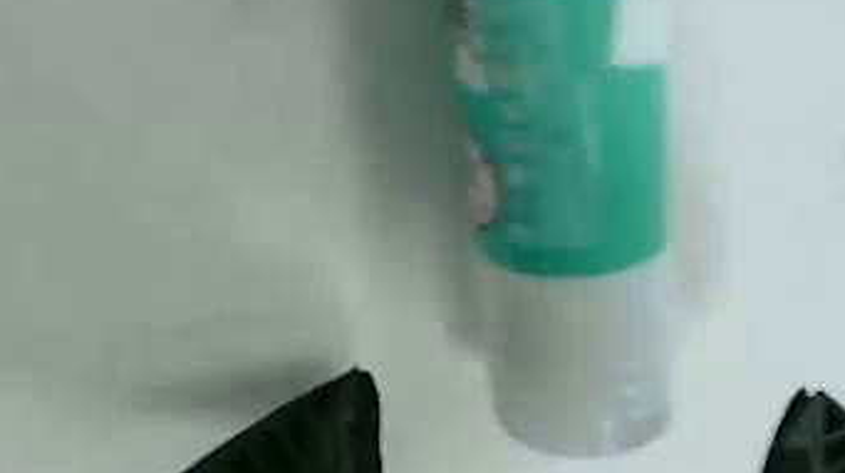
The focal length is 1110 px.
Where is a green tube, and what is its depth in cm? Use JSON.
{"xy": [553, 13], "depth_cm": 12.1}
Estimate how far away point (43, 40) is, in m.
0.126
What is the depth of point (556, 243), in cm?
13.5
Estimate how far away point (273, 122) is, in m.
0.138
